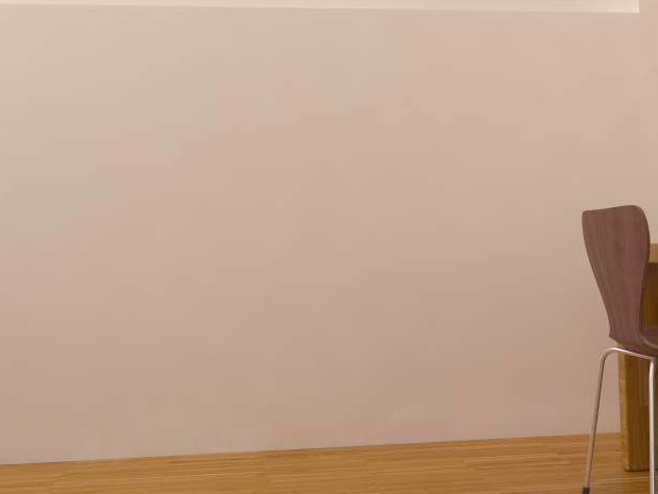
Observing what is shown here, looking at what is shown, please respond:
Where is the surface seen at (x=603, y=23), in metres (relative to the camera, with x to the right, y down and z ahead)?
(0.91, -0.74, 3.04)

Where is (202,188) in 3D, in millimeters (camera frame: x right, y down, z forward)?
(-392, -183, 2953)

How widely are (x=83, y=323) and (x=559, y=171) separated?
1.57 meters

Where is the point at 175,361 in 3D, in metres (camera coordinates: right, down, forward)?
(-0.46, 0.35, 2.95)

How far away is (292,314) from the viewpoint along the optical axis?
2.97 meters

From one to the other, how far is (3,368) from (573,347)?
69.2 inches

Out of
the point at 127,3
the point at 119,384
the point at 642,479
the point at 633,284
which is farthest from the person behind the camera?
the point at 127,3

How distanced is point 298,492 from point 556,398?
3.28ft

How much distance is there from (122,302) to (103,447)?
435 mm

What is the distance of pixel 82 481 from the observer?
2656mm

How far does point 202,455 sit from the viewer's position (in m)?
2.94

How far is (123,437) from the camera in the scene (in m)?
2.94

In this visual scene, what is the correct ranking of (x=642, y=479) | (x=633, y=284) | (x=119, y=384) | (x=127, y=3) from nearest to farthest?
(x=633, y=284)
(x=642, y=479)
(x=119, y=384)
(x=127, y=3)

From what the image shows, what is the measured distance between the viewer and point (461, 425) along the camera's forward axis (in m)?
3.00

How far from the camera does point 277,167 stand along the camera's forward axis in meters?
2.97

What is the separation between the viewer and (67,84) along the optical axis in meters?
2.93

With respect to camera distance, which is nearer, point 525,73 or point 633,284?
point 633,284

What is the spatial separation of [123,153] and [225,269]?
1.55 ft

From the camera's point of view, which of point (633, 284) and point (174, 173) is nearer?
point (633, 284)

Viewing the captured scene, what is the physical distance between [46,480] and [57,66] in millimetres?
1213

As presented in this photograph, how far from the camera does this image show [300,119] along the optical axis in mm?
2973

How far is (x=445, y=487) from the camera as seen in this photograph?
244 centimetres

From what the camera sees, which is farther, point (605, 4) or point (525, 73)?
point (605, 4)
